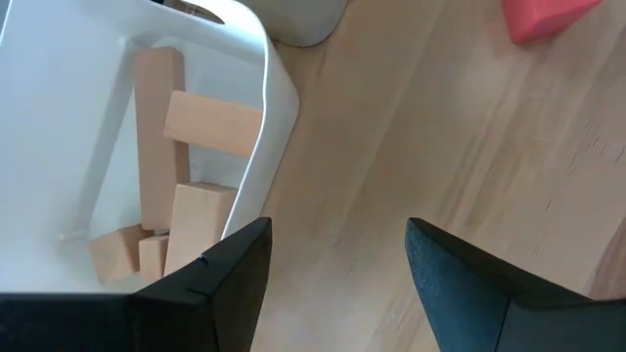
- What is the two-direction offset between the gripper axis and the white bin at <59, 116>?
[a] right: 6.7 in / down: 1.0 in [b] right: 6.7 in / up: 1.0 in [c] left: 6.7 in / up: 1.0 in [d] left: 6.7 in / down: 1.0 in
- [c] left: 6.7 in / up: 1.0 in
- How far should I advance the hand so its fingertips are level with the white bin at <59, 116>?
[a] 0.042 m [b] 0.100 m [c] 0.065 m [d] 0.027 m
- [b] 0.100 m
